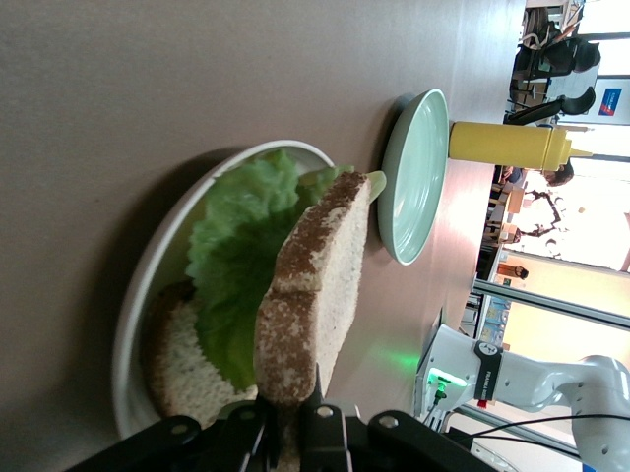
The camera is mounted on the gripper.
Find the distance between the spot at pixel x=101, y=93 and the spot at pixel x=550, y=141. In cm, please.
Roughly 59.4 cm in a straight line.

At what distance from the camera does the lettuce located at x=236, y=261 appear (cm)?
About 18.5 cm from the camera.

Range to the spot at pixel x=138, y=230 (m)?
Roughly 0.164 m.

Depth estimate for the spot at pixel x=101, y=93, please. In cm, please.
Roughly 13.9 cm.

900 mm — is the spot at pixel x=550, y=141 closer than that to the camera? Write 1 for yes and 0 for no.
1

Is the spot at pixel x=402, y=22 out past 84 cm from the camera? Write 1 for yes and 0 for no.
0

